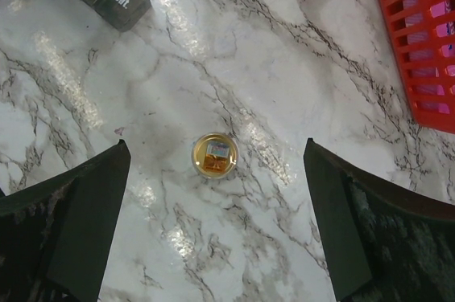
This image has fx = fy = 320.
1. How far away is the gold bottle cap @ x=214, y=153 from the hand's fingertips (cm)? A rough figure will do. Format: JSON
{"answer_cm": 12}
